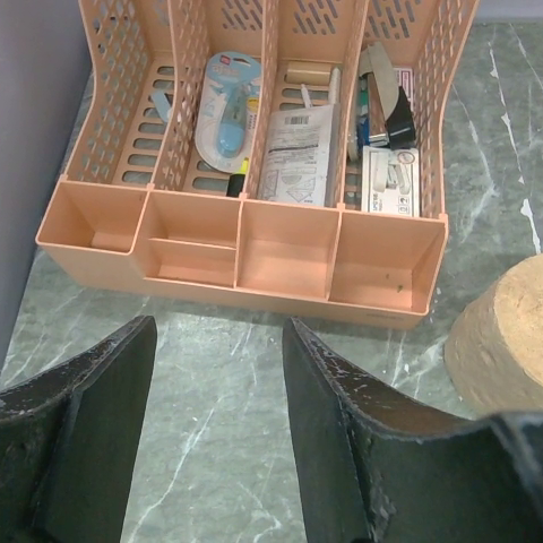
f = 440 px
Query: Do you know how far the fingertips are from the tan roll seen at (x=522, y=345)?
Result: 229 mm
